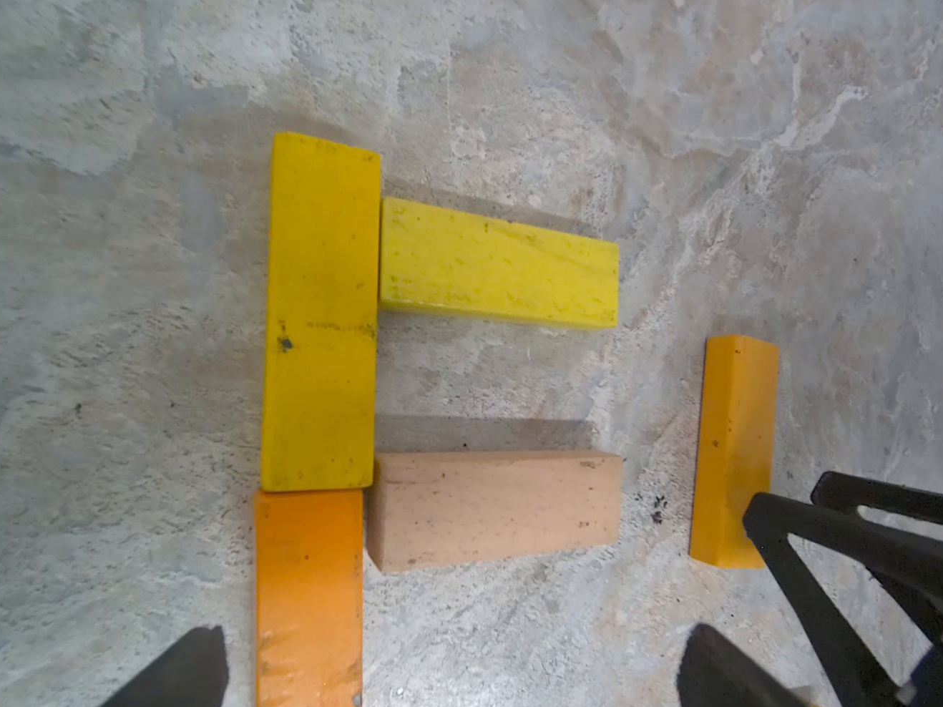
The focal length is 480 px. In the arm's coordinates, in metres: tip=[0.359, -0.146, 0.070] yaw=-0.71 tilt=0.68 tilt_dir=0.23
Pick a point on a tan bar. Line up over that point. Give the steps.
Tan bar: pixel (495, 510)
Where the gripper would land: (385, 574)
Gap right in the picture ≈ 0.034 m
Gap up in the picture ≈ 0.014 m
Picture right, in the arm's axes = (cos(yaw), sin(yaw)) = (cos(-0.71), sin(-0.71)) = (0.758, -0.652)
Picture up, in the arm's axes = (-sin(yaw), cos(yaw)) = (0.652, 0.758)
Move = gap right * picture right + gap up * picture up = 0.034 * (0.758, -0.652) + 0.014 * (0.652, 0.758) = (0.035, -0.012) m
New position = tip + move = (0.359, -0.146) + (0.035, -0.012) = (0.394, -0.158) m
Length of the move = sqrt(0.035^2 + (-0.012)^2) = 0.037 m
Lined up to begin with (within 0.02 m)? 0.037 >= 0.02, so no
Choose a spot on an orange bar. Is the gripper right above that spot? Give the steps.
Orange bar: pixel (309, 633)
Where the gripper would land: (385, 574)
Gap right in the picture ≈ -0.020 m
Gap up in the picture ≈ -0.012 m
Picture right, in the arm's axes = (cos(yaw), sin(yaw)) = (cos(-0.71), sin(-0.71)) = (0.758, -0.652)
Picture up, in the arm's axes = (-sin(yaw), cos(yaw)) = (0.652, 0.758)
Move = gap right * picture right + gap up * picture up = -0.020 * (0.758, -0.652) + (-0.012) * (0.652, 0.758) = (-0.023, 0.004) m
New position = tip + move = (0.359, -0.146) + (-0.023, 0.004) = (0.336, -0.142) m
Length of the move = sqrt((-0.023)^2 + 0.004^2) = 0.023 m
Lined up (within 0.02 m)? 0.023 >= 0.02, so no
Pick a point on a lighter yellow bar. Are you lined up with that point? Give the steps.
Lighter yellow bar: pixel (499, 265)
Where the gripper would land: (385, 574)
Gap right in the picture ≈ 0.035 m
Gap up in the picture ≈ 0.085 m
Picture right, in the arm's axes = (cos(yaw), sin(yaw)) = (cos(-0.71), sin(-0.71)) = (0.758, -0.652)
Picture up, in the arm's axes = (-sin(yaw), cos(yaw)) = (0.652, 0.758)
Move = gap right * picture right + gap up * picture up = 0.035 * (0.758, -0.652) + 0.085 * (0.652, 0.758) = (0.082, 0.042) m
New position = tip + move = (0.359, -0.146) + (0.082, 0.042) = (0.441, -0.104) m
Length of the move = sqrt(0.082^2 + 0.042^2) = 0.092 m
Lined up (within 0.02 m)? 0.092 >= 0.02, so no
